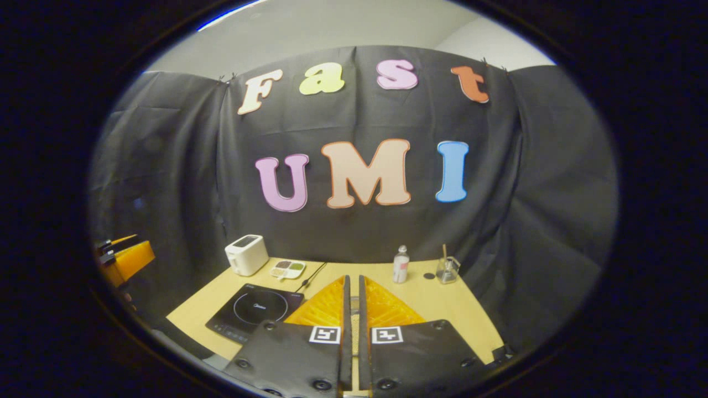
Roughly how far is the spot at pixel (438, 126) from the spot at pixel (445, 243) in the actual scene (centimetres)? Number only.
64.1

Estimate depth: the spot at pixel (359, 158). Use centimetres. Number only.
73.1

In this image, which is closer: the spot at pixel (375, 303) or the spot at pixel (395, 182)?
spot at pixel (375, 303)

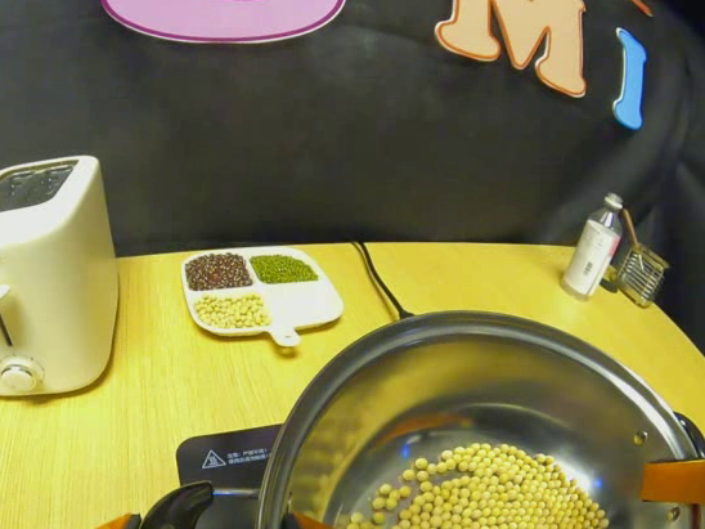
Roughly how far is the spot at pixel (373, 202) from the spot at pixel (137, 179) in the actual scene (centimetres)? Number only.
30.1

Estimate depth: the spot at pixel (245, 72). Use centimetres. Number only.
39.4

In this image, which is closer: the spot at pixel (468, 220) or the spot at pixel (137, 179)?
spot at pixel (137, 179)

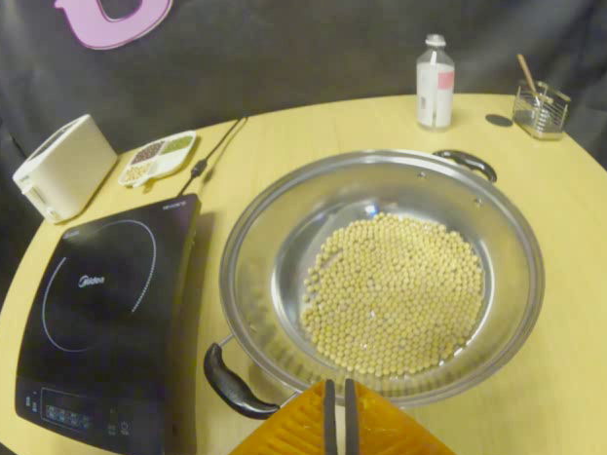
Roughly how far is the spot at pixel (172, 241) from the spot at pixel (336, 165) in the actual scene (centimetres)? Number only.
20.5

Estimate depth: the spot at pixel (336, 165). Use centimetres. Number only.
32.7

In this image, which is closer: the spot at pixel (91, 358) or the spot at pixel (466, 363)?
spot at pixel (466, 363)

